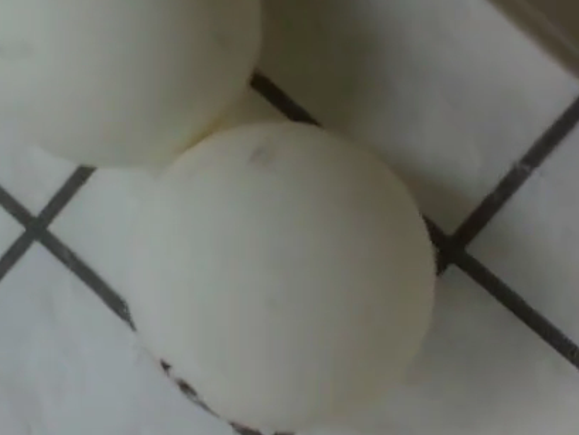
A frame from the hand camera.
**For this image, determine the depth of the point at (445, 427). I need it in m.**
0.186 metres

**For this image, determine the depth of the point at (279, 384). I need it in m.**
0.159 metres

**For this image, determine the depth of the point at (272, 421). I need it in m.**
0.163 metres

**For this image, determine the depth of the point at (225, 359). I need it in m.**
0.158 metres

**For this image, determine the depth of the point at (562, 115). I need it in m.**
0.183 metres

